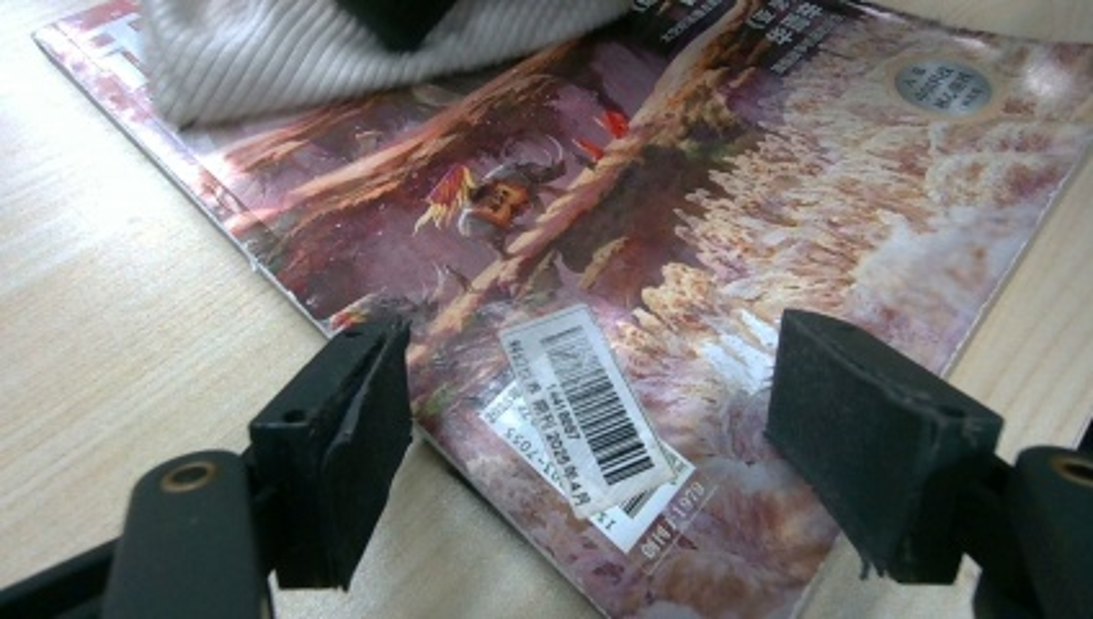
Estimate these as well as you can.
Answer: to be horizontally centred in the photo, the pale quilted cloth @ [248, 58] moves right.
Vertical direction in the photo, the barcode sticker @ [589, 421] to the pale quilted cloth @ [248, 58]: up.
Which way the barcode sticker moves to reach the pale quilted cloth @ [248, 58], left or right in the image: left.
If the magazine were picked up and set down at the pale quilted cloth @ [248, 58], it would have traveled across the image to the left.
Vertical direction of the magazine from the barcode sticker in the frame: up
